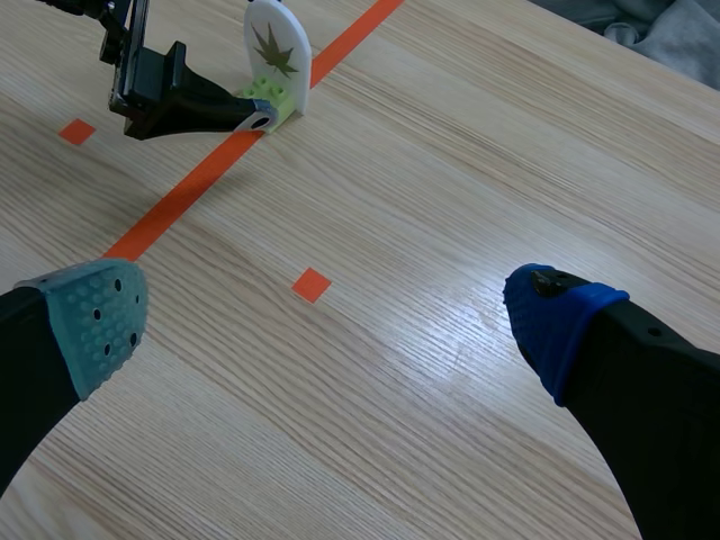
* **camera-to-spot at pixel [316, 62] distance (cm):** 38.6
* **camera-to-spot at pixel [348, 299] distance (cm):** 29.7
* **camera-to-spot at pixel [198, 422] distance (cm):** 25.6
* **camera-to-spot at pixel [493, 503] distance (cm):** 25.4
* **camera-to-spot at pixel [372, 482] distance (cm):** 25.2
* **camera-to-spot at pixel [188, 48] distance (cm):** 37.7
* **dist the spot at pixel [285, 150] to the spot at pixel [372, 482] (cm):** 24.3
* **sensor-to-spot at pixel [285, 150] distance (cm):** 34.3
